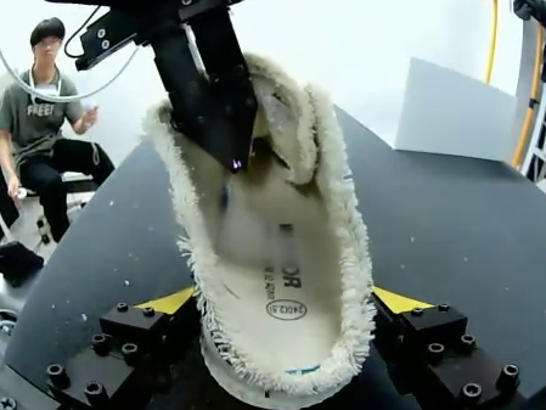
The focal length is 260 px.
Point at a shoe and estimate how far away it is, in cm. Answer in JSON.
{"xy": [313, 342], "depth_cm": 8.8}
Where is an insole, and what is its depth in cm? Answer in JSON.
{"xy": [264, 314], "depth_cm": 10.0}
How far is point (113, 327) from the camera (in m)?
0.061
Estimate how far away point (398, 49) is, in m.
1.302
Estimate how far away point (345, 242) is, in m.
0.099
